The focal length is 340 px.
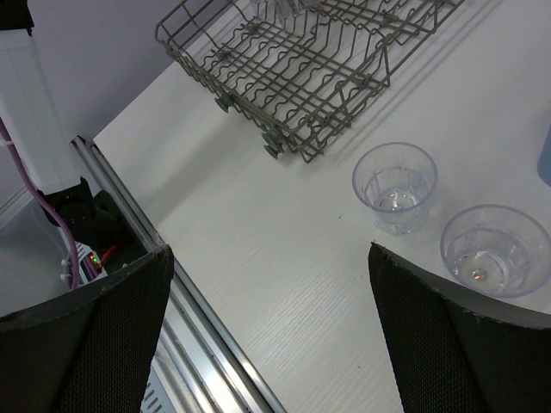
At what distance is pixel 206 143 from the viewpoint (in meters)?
0.586

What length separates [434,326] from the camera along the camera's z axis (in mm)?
89

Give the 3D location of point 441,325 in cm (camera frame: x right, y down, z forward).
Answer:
(4.3, 3.0, 8.5)

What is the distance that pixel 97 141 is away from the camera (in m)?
0.711

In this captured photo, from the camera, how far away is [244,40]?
66.8 centimetres

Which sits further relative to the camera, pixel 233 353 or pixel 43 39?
pixel 43 39

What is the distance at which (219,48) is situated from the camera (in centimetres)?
68.2

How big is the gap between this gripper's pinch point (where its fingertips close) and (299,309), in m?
0.281

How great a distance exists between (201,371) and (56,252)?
0.379 metres

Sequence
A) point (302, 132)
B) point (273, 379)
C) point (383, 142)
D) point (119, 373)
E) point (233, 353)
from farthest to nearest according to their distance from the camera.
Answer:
1. point (302, 132)
2. point (383, 142)
3. point (233, 353)
4. point (273, 379)
5. point (119, 373)

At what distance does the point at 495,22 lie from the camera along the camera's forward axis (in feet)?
1.571

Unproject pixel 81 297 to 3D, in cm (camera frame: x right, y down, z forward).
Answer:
(-5.2, 2.5, 9.1)

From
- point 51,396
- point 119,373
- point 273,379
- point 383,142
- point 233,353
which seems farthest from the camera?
point 383,142

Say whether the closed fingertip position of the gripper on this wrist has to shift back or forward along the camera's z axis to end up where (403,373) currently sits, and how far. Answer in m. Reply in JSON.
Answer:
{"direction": "back", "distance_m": 0.038}

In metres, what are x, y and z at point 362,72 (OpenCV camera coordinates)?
(0.137, -0.210, 0.524)

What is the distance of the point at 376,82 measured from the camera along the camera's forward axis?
0.505m

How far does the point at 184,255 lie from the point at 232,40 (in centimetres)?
45.1

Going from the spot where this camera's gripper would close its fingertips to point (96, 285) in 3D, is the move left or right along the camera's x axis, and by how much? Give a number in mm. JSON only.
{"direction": "left", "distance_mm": 51}

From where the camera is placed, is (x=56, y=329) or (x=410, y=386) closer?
(x=56, y=329)

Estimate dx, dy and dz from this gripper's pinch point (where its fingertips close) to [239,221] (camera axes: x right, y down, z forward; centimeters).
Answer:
(-4.8, 0.1, 34.4)

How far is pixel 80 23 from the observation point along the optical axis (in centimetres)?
63.3

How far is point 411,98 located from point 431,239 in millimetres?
212

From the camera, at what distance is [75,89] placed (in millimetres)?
692

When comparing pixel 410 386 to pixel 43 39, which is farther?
pixel 43 39

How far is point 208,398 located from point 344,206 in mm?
291

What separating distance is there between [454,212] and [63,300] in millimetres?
401

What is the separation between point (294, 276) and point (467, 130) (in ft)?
0.946
